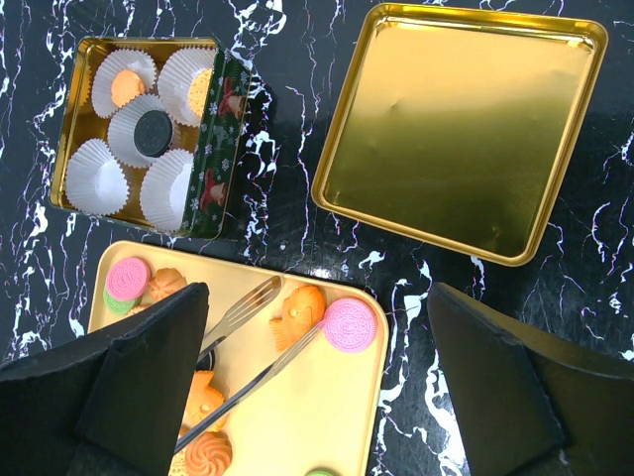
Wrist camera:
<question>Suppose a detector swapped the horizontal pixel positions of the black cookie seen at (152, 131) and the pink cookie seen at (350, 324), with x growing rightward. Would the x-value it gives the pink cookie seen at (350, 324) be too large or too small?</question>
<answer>Too small</answer>
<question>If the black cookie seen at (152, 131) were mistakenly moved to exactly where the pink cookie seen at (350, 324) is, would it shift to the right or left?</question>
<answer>Right</answer>
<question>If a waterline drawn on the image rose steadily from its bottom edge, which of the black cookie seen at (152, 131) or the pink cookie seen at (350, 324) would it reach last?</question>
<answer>The black cookie</answer>
